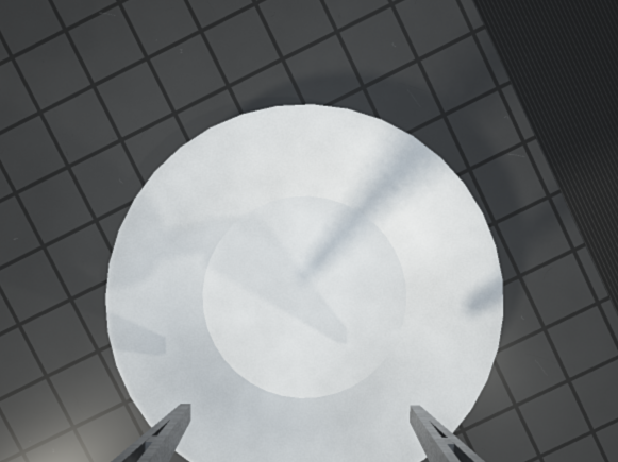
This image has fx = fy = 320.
Q: What's the straight distance from the plate at (304, 298) over to the surface at (55, 211)? Tell me briefly.
A: Just about 5.8 inches.
Q: Find the distance between the surface at (448, 146) and the surface at (35, 385). Tell me briefly.
A: Estimated: 10.6 inches.
Q: How far into the scene is the plate at (304, 298), counting from the camera? Answer in a sentence.
A: It's about 6.8 inches away.
Q: Where along the depth axis is the surface at (229, 62), counting from the camera? Answer in a sentence.
A: The camera is 7.0 inches from the surface at (229, 62).
Q: Estimate depth: the surface at (319, 395). Tell me briefly.
A: Depth: 6.9 inches.
